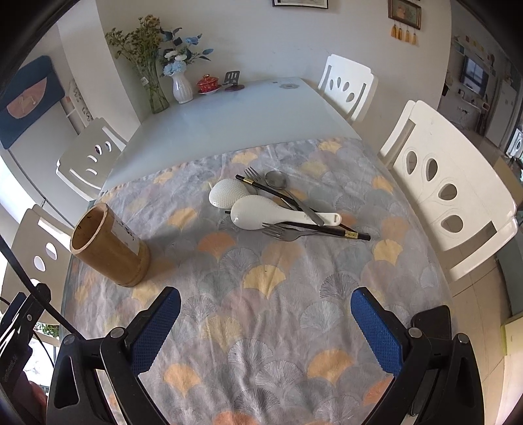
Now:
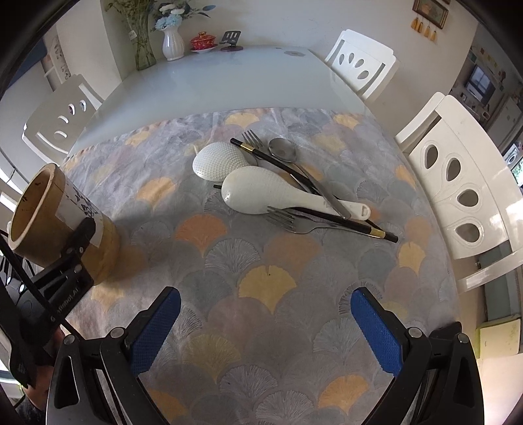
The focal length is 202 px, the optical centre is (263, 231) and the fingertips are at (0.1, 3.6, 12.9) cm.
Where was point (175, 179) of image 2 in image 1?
[196, 208]
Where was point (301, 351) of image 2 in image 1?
[290, 328]
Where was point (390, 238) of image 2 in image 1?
[363, 237]
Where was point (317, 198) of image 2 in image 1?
[299, 213]
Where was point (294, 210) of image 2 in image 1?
[283, 224]
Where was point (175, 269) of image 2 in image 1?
[197, 271]
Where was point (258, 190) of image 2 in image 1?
[257, 212]
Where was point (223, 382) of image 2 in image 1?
[230, 353]
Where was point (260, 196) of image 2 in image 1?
[258, 217]
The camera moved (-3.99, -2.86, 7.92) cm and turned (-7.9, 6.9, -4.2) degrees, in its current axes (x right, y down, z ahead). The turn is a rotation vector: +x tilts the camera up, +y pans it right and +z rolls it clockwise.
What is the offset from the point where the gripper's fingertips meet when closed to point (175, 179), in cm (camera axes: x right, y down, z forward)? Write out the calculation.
Match in image 1: (196, 208)
Lens distortion: small
Corrected for the turn = (196, 208) rotated by (7.9, -6.9, 4.2) degrees = (168, 171)
Shift in y = 171 − 179 = -8 px, too small to triangulate
Estimated depth ≈ 24.9 cm
Right of the camera ≈ -11.8 cm
Down from the camera ≈ -7.1 cm
From the fingertips = (right, down, depth) − fingertips = (-11.8, -7.1, 24.9) − (0.1, 3.6, 12.9) = (-11.9, -10.7, 12.0) cm
If I closed now, would that point be between the fingertips? no
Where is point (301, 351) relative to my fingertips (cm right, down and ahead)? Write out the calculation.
Match in image 1: (290, 328)
Lens distortion: too large to triangulate
Estimated depth ≈ 17.1 cm
Right of the camera ≈ 3.8 cm
Down from the camera ≈ 11.8 cm
From the fingertips = (right, down, depth) − fingertips = (3.8, 11.8, 17.1) − (0.1, 3.6, 12.9) = (3.7, 8.2, 4.2) cm
If I closed now, would that point be between the fingertips? no
